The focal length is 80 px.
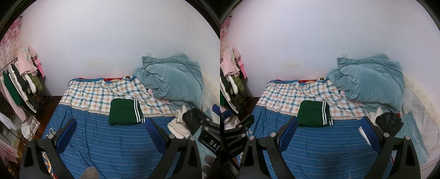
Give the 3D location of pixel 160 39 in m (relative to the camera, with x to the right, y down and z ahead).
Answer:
(0.673, -0.766, 0.753)

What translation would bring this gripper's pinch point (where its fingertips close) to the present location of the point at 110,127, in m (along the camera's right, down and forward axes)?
(0.006, 0.225, 0.575)

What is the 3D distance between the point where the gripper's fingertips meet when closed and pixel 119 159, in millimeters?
543

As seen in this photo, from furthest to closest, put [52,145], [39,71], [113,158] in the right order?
[39,71] → [113,158] → [52,145]

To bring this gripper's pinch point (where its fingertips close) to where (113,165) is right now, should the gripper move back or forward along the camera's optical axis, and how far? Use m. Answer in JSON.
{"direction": "forward", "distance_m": 0.324}

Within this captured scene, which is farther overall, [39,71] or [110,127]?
[39,71]

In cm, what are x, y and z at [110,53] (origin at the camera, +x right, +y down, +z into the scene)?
(1.1, -59.7, 101.9)

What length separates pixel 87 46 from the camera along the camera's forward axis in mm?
966

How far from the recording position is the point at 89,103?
0.940 metres

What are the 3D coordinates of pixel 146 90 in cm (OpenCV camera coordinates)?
(48.3, -10.3, 102.2)

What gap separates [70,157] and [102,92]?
0.819m

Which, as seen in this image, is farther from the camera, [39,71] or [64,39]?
[39,71]

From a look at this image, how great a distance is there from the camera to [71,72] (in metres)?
1.260

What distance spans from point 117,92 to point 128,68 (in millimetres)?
421

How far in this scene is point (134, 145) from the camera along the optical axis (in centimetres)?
55.9

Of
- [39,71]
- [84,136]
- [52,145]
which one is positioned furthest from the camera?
[39,71]

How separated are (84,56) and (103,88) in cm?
55.6

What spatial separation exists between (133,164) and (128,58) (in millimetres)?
1181

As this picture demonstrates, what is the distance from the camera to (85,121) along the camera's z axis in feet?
2.483

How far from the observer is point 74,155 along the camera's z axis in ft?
1.684

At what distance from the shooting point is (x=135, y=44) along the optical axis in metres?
0.888

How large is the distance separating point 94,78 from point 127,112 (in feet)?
2.691

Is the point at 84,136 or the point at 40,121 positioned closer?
the point at 84,136

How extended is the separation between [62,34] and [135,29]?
3.230 ft

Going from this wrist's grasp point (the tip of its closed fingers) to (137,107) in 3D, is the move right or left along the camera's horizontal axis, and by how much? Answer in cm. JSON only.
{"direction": "right", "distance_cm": 27.9}

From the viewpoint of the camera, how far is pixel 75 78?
1.314 meters

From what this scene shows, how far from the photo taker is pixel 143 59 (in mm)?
1005
